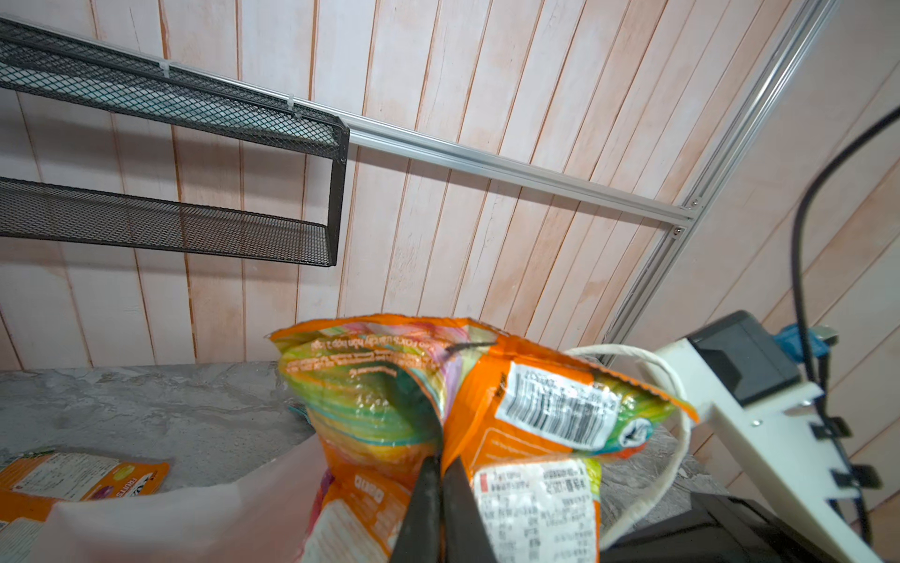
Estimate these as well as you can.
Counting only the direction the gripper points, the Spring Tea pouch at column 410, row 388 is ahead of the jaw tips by 0.7 centimeters.
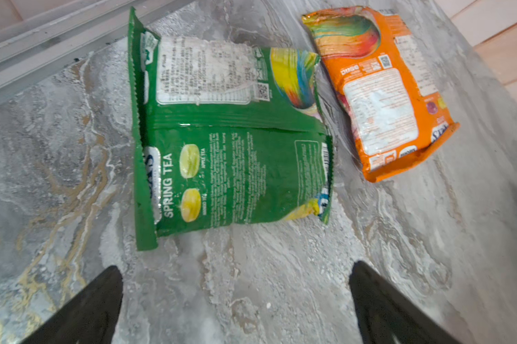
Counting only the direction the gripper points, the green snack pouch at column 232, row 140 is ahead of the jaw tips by 6.6 centimeters.
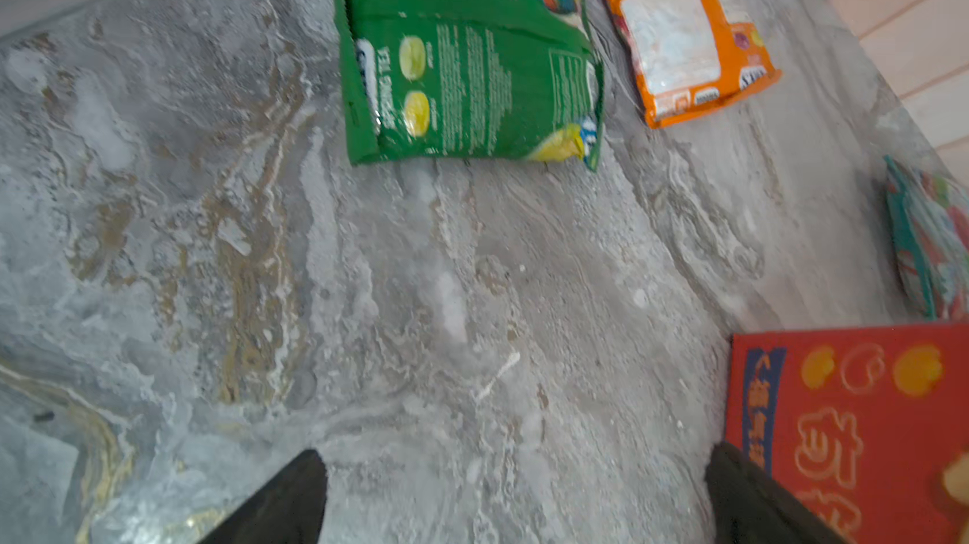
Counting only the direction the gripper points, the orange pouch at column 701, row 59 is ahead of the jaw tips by 21.4 centimeters.
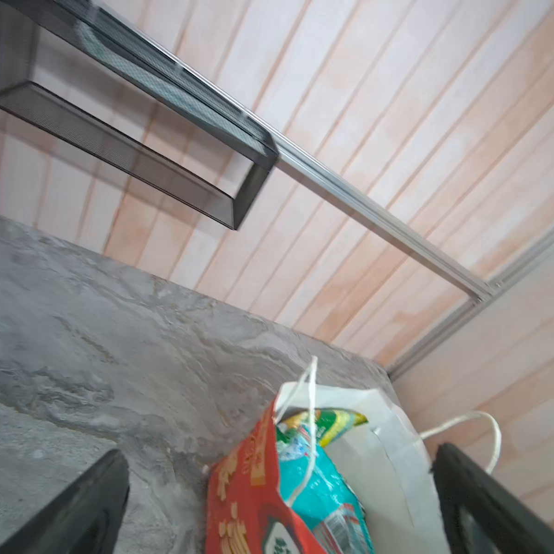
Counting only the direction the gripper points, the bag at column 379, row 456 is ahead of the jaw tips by 19.8 centimeters.
